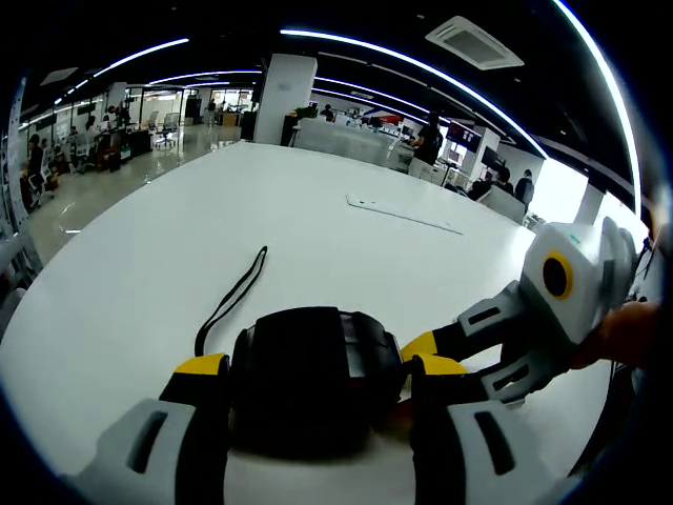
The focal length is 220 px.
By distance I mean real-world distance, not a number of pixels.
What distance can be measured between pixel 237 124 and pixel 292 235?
5.964m

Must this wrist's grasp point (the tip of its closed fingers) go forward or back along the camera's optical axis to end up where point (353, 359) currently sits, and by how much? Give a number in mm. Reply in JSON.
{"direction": "back", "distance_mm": 40}

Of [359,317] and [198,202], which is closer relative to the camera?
[359,317]

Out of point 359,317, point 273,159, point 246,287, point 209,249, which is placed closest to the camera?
point 359,317

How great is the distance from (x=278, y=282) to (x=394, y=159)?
3345 millimetres

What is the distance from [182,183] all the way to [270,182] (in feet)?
0.643

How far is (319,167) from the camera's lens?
655mm

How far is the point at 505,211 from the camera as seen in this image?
1175 mm

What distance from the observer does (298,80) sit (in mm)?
3797

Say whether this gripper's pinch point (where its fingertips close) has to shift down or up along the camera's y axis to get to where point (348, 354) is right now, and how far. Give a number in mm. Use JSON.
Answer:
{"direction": "up", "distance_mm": 22}

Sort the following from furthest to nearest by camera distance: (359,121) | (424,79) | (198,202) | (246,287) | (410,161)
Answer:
(359,121)
(424,79)
(410,161)
(198,202)
(246,287)

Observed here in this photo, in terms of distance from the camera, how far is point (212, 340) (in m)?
0.146

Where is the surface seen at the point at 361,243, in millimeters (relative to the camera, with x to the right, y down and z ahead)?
(45, -19, 317)

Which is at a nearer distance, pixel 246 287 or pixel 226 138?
pixel 246 287

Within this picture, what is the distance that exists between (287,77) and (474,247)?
5.364 meters

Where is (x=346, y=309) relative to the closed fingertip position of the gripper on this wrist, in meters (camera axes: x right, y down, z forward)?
(0.012, -0.008, 0.091)

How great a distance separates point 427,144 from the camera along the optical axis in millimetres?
2451

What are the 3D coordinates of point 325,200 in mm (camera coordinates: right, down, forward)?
(-9, -110, 425)

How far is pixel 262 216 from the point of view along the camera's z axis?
31.9 cm

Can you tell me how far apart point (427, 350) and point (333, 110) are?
6376 millimetres

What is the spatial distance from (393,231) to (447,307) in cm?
17.7

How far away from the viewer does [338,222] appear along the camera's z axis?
0.357 meters

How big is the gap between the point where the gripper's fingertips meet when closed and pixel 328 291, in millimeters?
109

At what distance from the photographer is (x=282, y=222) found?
31.8cm

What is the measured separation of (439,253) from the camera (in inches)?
14.11

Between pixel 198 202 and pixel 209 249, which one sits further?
pixel 198 202

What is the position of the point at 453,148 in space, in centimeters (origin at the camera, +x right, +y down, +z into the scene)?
(212.3, -185.1, 305.2)
